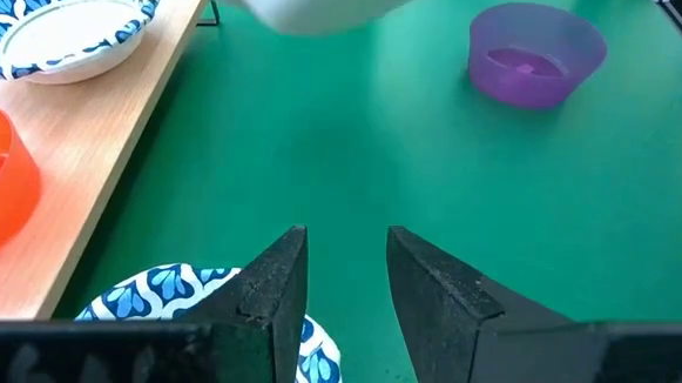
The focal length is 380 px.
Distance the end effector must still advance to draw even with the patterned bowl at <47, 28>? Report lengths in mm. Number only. 294
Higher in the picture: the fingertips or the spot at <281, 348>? the fingertips
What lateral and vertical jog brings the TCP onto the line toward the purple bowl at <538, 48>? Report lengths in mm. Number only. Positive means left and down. (-222, -46)
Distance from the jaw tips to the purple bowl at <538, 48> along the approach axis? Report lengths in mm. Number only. 317
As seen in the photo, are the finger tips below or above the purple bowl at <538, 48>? below
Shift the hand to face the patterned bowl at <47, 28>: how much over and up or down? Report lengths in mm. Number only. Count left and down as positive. (269, -65)
